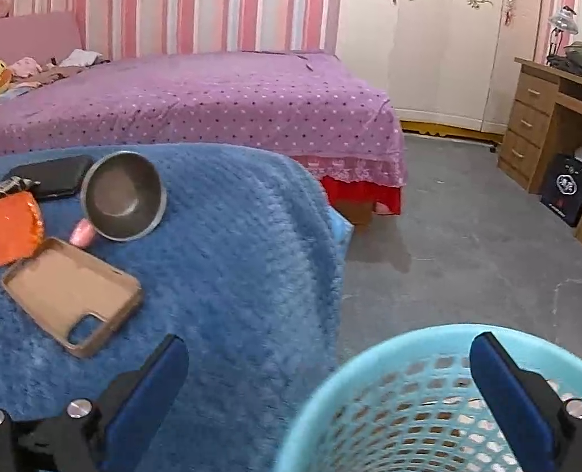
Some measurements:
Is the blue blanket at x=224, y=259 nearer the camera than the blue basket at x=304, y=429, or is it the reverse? blue basket
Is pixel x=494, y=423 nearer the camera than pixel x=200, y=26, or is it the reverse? pixel x=494, y=423
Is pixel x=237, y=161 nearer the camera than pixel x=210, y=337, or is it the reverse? pixel x=210, y=337
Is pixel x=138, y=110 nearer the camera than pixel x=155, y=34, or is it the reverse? pixel x=138, y=110
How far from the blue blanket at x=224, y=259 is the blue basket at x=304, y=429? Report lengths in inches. 5.9
